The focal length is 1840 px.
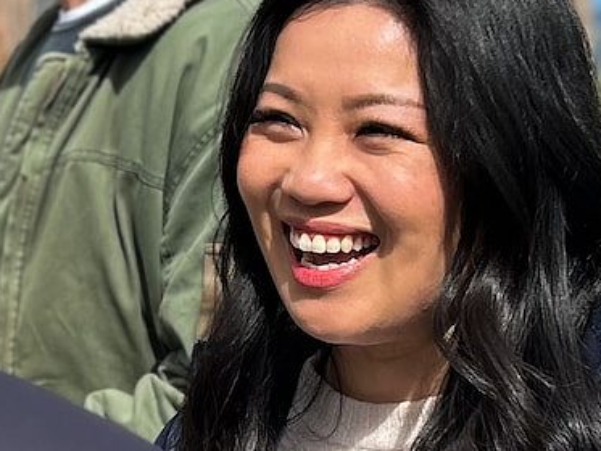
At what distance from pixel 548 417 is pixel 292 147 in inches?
18.3

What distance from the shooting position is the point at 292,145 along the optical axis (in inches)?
87.8

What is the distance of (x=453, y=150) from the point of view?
84.2 inches

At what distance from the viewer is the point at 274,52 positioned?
2311mm

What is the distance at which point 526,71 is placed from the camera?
2142 mm

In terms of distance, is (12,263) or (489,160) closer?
(489,160)

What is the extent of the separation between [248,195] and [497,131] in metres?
0.33

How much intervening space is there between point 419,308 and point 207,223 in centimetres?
73

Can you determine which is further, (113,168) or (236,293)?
(113,168)

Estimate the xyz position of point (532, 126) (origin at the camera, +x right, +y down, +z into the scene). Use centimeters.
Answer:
(27, -12, 215)

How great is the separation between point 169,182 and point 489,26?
0.89 meters

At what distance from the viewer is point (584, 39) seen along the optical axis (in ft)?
7.30

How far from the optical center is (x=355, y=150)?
217 cm

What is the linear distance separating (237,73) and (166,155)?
0.55 meters

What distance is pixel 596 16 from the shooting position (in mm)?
9504

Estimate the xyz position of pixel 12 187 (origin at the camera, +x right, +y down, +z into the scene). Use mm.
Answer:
(-502, -66, 3182)

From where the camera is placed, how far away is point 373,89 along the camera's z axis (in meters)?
2.16

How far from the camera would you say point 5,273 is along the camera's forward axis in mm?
3144

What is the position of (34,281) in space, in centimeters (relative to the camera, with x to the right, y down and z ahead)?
(-45, 9, 308)

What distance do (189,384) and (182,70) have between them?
69 centimetres
